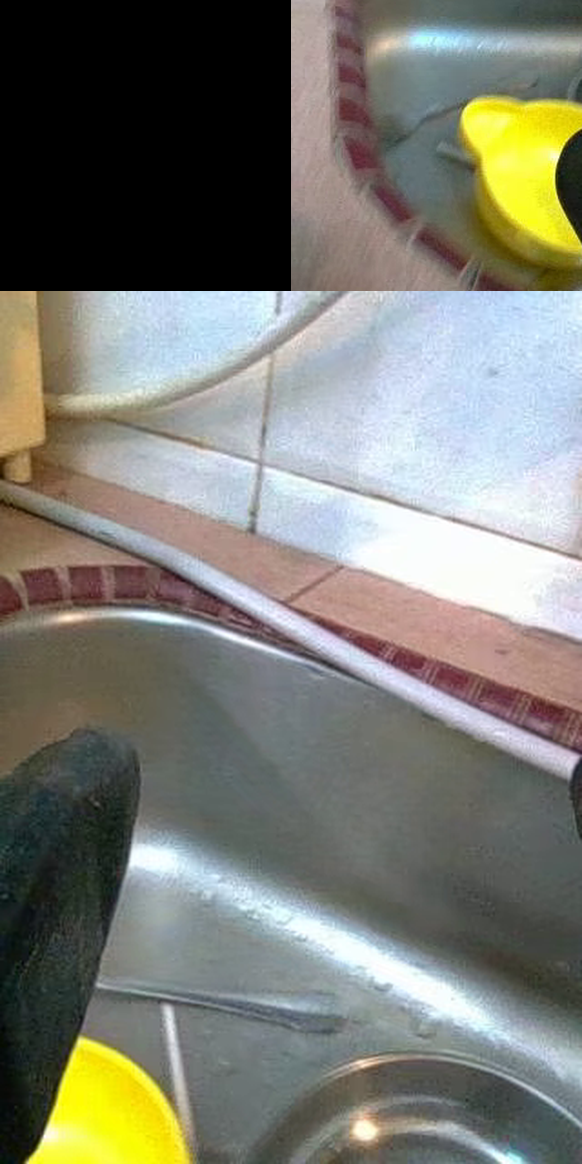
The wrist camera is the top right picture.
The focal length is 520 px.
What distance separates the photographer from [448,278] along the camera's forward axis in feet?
0.466

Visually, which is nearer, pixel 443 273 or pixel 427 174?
pixel 443 273

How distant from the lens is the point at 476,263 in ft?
0.487

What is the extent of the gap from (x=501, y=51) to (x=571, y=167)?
1.209 ft

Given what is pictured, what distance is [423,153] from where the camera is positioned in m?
0.370

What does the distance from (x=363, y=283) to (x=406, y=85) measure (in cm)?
28.2

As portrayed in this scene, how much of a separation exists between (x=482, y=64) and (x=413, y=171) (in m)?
0.139

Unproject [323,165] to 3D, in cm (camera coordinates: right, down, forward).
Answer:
(-3.6, 0.6, 15.9)

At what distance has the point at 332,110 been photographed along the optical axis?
0.578ft

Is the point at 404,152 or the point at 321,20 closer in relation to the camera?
the point at 321,20

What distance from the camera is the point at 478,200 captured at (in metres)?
0.337

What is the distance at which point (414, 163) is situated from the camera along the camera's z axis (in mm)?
361

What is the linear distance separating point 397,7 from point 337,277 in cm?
30.0

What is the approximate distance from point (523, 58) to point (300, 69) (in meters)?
0.310

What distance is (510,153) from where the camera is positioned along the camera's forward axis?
330mm

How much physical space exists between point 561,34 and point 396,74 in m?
0.166

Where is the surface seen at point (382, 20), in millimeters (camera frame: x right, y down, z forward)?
(-42, -97, 391)

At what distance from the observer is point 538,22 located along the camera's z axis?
0.462 meters

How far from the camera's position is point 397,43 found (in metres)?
0.413

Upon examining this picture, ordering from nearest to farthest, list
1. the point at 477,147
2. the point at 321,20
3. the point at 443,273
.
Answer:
the point at 443,273
the point at 321,20
the point at 477,147

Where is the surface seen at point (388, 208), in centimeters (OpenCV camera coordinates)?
(-1.5, 1.9, 15.4)

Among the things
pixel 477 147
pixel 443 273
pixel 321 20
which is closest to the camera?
pixel 443 273

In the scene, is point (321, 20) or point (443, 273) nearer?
point (443, 273)
